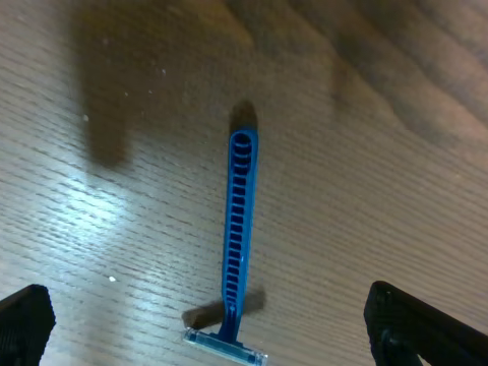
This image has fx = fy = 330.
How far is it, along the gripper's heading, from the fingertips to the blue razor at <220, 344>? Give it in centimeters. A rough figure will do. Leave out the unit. 4
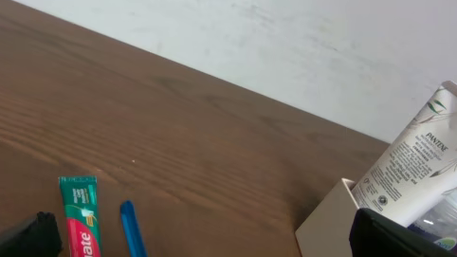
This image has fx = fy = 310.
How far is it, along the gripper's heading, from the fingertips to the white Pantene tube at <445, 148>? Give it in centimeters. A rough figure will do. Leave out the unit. 14
